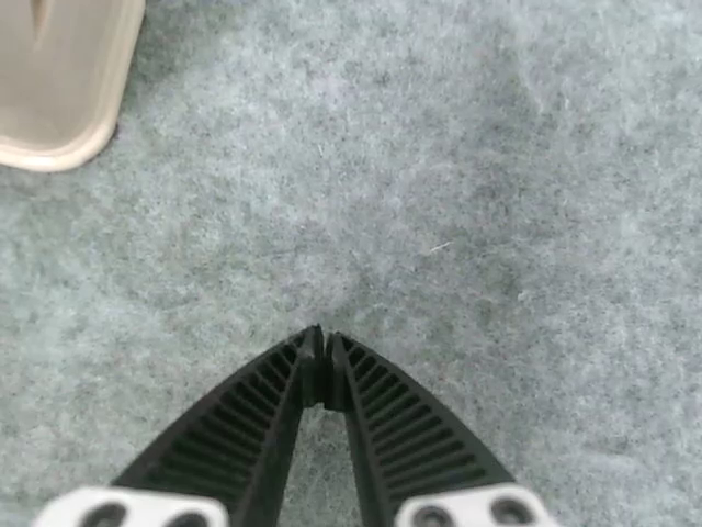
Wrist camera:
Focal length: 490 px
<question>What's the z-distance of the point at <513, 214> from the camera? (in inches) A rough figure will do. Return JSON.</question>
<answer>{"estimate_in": 7}</answer>
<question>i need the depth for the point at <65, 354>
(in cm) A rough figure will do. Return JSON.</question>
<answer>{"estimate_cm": 14}</answer>
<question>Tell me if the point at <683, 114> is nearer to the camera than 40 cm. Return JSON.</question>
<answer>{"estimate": true}</answer>
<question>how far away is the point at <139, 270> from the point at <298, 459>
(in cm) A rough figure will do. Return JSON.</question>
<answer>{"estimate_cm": 7}</answer>
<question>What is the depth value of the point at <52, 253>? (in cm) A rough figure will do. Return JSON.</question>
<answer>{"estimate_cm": 14}</answer>
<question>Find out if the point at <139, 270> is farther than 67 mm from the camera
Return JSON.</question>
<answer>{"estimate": true}</answer>
